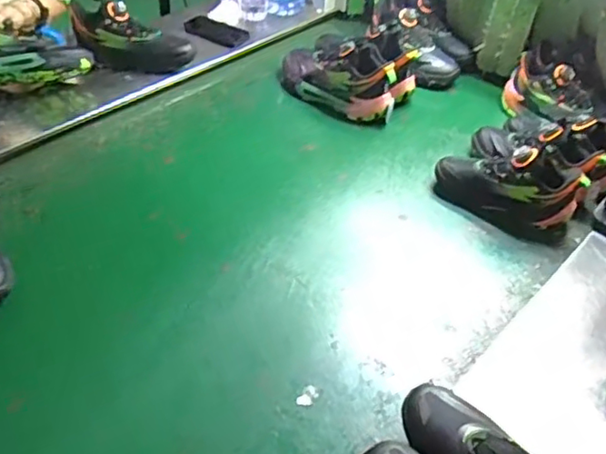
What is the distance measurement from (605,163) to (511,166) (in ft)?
0.570

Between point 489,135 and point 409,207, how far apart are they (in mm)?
248

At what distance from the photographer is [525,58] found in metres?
1.280

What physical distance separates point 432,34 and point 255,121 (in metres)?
0.504

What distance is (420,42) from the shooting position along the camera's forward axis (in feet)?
4.544

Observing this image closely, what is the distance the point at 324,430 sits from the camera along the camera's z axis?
752 mm

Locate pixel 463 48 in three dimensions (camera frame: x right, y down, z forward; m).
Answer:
(0.368, -0.409, 1.409)

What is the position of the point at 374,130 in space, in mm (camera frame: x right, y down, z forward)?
(146, -197, 1251)

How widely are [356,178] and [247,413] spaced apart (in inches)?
20.49

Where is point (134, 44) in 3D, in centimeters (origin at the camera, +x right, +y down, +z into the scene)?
(-33.7, -36.7, 123.5)

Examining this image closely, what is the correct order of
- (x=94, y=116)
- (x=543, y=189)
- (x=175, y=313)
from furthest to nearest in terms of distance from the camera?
(x=94, y=116)
(x=543, y=189)
(x=175, y=313)

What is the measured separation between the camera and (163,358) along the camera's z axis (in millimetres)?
832

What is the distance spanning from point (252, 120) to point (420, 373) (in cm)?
64.4

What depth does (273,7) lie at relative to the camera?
59.71 inches

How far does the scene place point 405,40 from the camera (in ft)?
4.552

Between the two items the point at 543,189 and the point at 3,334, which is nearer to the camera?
the point at 3,334

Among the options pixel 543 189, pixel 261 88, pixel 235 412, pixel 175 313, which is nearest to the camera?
pixel 235 412

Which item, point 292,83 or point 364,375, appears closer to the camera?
point 364,375

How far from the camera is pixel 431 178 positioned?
1122 mm

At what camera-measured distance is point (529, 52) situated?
130.5cm

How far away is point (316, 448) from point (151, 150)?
0.638 metres

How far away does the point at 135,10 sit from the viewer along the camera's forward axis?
204.8cm

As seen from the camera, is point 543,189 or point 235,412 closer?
point 235,412
